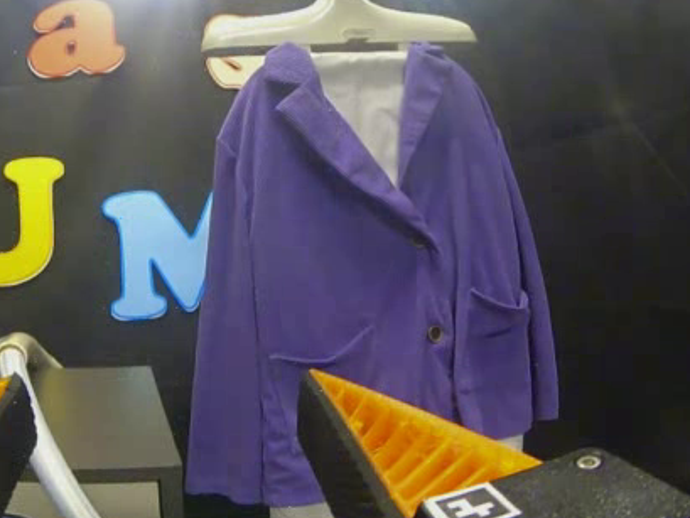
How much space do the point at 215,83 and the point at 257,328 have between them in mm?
808

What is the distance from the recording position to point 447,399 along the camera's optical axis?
1.947 ft

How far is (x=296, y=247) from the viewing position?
583mm

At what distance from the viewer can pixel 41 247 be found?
96.4cm

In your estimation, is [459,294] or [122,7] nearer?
[459,294]

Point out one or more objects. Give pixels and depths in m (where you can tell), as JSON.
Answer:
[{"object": "pale hanger", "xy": [334, 19]}, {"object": "purple jacket", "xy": [365, 279], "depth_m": 0.605}, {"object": "white dress form", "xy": [368, 100], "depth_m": 0.646}]

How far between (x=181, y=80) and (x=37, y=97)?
32.5cm

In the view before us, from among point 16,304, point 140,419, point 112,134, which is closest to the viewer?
point 140,419

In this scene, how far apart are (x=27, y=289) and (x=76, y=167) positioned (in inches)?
12.01

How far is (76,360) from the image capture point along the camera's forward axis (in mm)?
960

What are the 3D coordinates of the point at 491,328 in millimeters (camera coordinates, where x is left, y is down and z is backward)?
(-176, 97, -635)

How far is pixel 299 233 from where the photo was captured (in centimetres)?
58.6

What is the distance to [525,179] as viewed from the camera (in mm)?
1228

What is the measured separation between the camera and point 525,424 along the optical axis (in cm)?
64.3

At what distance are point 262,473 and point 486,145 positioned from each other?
19.39 inches

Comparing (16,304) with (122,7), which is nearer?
(16,304)

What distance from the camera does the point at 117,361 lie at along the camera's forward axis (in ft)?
3.24

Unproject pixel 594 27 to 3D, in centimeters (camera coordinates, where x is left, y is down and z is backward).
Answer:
(-56.0, -48.4, -97.7)
